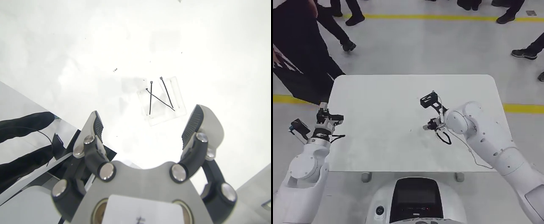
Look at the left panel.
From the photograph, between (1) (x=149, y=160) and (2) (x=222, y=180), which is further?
(1) (x=149, y=160)

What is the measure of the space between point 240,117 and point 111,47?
15.19 inches

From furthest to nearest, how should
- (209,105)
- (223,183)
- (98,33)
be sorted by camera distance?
1. (209,105)
2. (98,33)
3. (223,183)

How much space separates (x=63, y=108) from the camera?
0.890ft

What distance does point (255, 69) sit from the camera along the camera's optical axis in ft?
0.754

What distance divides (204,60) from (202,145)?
237 millimetres

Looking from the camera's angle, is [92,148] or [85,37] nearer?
[92,148]

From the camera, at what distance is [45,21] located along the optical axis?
0.226 meters

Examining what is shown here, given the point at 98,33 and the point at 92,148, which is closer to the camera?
the point at 92,148

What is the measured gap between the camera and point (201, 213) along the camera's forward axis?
4.4 centimetres

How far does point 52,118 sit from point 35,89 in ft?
3.097

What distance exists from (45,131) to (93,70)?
1.314 meters

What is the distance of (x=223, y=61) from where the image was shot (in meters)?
0.229

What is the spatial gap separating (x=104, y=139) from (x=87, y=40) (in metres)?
0.269

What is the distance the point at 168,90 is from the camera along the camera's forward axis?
0.249m

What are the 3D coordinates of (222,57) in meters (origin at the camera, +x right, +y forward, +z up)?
(0.190, 0.228, 0.113)

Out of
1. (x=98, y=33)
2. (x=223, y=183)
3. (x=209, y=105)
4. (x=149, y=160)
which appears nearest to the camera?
(x=223, y=183)

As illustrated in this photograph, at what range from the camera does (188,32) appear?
0.219 metres

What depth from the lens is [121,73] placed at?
0.245 m

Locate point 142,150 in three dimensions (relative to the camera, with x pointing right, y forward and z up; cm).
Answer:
(-0.5, 29.0, -14.3)

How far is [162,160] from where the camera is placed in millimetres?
293

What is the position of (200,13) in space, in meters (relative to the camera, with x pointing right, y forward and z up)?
(0.127, 0.210, 0.202)

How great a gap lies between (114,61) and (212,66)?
24.5 centimetres
